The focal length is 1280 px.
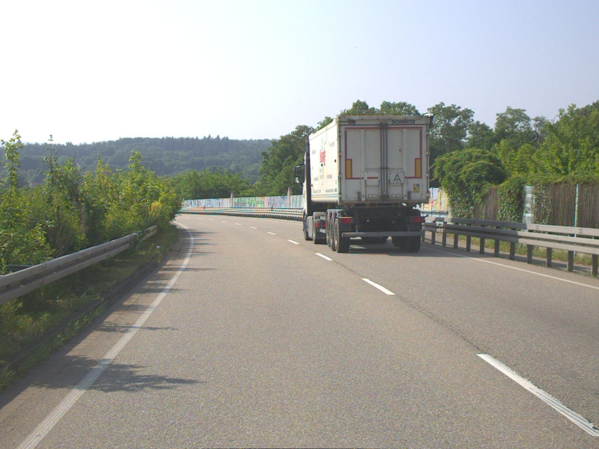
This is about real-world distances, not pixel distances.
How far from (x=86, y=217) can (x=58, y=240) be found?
64 cm

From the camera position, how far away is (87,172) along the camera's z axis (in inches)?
1035

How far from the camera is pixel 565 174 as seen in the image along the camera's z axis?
41.3 meters

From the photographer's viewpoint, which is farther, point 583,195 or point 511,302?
point 583,195

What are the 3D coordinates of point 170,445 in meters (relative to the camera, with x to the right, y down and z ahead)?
(-0.82, 1.41, 8.21)

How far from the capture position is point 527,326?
1530 cm

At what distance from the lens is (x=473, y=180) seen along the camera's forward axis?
52923 millimetres

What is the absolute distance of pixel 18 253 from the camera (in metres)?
16.1

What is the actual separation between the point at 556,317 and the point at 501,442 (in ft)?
27.9

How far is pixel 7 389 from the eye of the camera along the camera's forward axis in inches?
399

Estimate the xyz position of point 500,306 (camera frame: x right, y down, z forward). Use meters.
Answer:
(2.81, 1.14, 18.03)

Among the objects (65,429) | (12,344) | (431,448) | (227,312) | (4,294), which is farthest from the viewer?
(227,312)

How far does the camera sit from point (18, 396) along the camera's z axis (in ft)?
33.2

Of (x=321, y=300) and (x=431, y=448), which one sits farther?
(x=321, y=300)

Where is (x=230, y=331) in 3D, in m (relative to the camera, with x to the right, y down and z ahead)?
(-0.80, 1.24, 14.88)

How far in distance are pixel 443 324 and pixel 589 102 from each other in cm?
3092

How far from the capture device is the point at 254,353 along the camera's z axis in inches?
502

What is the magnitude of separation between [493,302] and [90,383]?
30.3 ft

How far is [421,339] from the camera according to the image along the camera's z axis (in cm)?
1398

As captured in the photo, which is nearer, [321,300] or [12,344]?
[12,344]

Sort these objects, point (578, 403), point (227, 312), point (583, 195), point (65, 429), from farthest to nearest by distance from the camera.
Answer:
point (583, 195) → point (227, 312) → point (578, 403) → point (65, 429)

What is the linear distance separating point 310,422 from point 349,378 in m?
2.02

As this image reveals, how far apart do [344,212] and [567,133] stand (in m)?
10.7
